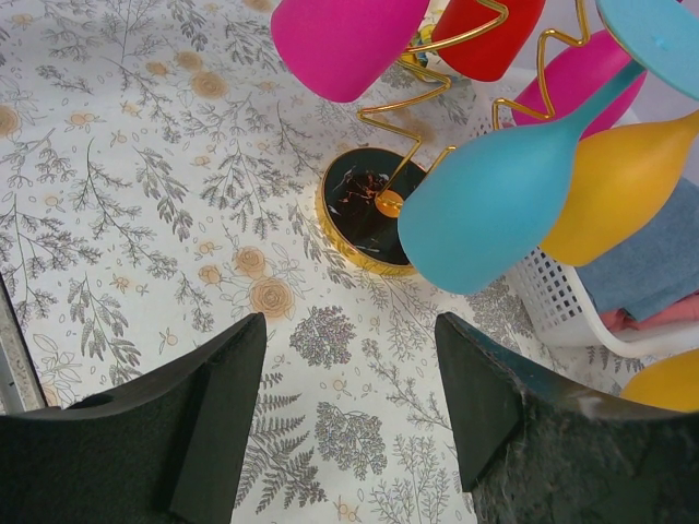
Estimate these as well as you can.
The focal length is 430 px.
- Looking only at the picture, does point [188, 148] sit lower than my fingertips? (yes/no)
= no
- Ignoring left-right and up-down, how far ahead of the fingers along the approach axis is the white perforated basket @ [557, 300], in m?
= 0.162
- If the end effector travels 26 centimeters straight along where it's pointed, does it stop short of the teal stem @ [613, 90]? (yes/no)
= no
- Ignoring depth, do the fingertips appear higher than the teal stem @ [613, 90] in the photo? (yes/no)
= no
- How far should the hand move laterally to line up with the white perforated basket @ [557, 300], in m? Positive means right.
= 0.200
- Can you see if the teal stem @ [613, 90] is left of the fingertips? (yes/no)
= no
